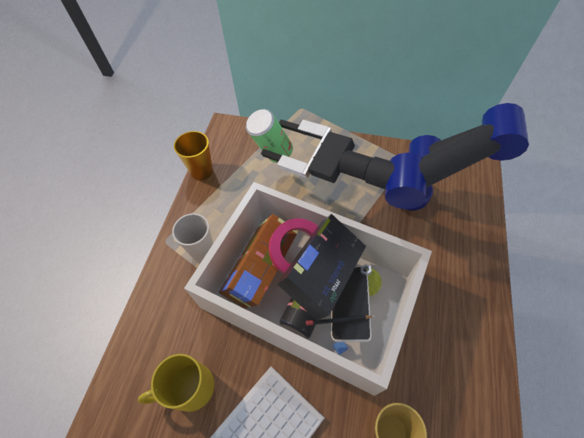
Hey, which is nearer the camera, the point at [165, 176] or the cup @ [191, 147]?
the cup @ [191, 147]
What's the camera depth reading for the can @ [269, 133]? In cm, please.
75.9 cm
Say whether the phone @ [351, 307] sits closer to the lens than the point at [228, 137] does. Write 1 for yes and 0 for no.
1
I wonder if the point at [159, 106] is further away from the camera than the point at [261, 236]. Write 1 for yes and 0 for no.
1
